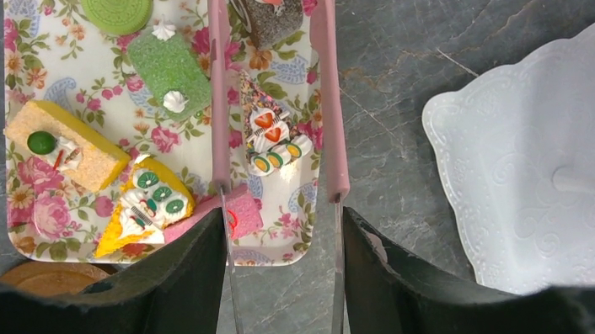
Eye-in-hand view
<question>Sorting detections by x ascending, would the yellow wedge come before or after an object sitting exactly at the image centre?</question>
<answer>before</answer>
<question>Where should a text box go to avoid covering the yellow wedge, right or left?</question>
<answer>right</answer>
